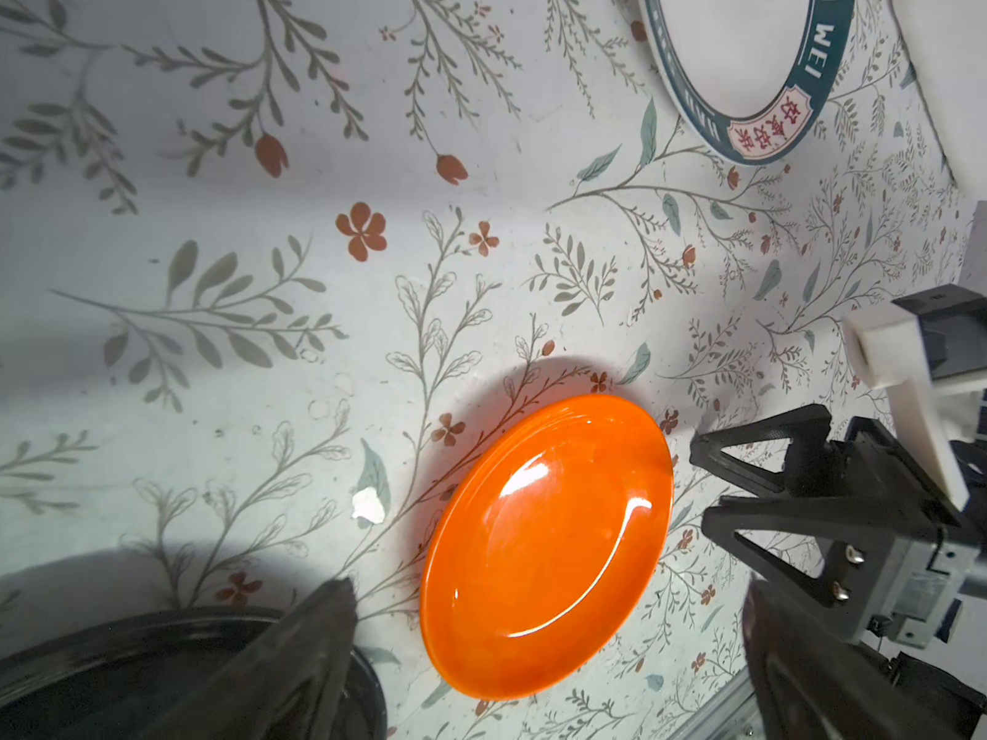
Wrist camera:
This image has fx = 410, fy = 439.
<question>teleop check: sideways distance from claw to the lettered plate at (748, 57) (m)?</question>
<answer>Right 0.116 m.</answer>
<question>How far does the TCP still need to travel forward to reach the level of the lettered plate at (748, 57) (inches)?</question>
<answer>Around 8.4 in.</answer>
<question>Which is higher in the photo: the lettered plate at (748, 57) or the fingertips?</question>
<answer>The lettered plate at (748, 57).</answer>
